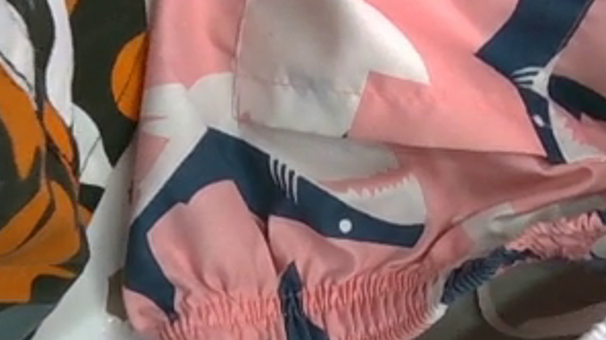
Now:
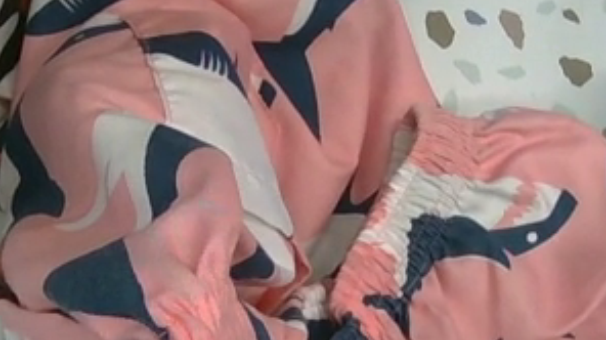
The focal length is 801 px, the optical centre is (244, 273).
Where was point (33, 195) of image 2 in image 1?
moved
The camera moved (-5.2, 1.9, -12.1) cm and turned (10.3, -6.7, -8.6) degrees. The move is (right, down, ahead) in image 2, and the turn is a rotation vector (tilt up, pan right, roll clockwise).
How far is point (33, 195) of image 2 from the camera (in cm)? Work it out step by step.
Match in image 1: it moved, so can't triangulate
Depth ≈ 17.9 cm
